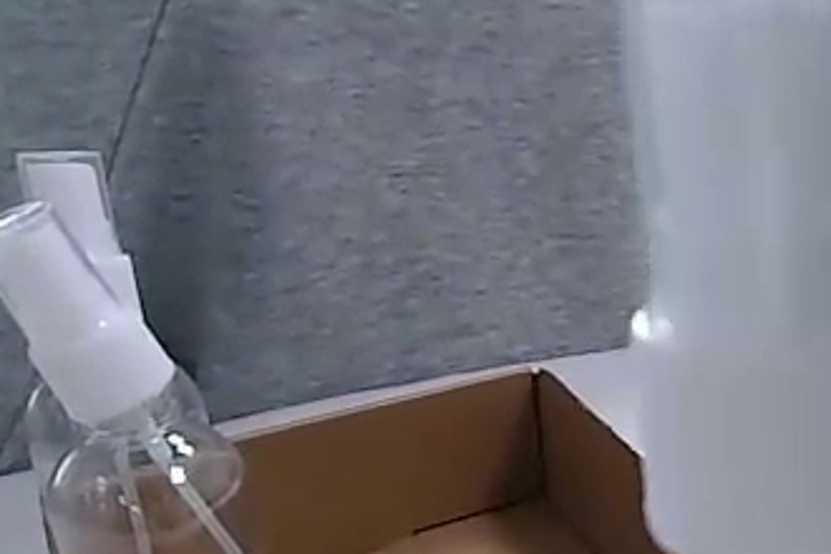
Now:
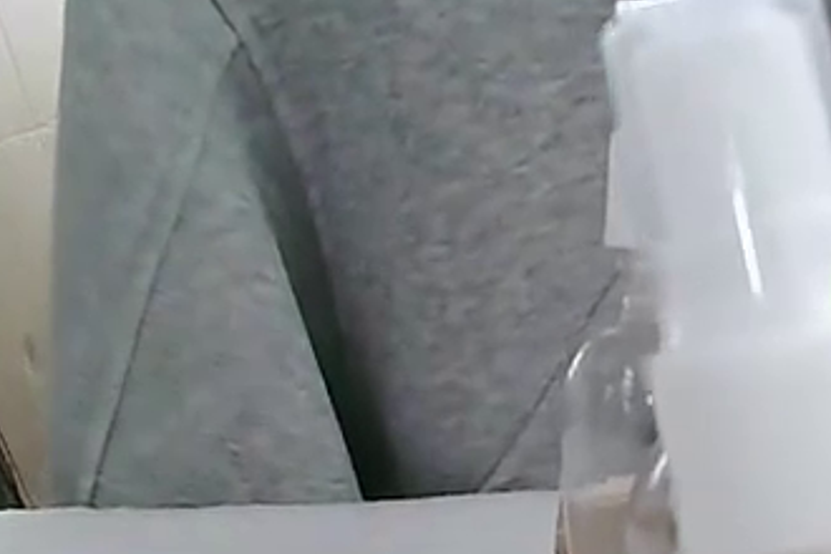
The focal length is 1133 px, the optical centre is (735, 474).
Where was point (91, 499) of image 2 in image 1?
out of view
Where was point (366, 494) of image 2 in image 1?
out of view
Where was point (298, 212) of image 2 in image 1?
out of view
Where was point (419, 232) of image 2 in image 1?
out of view
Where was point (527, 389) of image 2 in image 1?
[13, 391]
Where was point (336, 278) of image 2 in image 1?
out of view
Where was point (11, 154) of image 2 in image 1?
out of view
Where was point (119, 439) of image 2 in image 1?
out of view
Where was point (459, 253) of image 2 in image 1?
out of view
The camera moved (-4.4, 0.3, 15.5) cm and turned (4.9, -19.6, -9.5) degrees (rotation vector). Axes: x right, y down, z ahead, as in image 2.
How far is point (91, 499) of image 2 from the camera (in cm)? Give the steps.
Match in image 1: out of view, so can't triangulate
Depth ~ 34.3 cm
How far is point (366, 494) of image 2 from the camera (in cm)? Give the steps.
Match in image 1: out of view, so can't triangulate
Depth ~ 37.0 cm
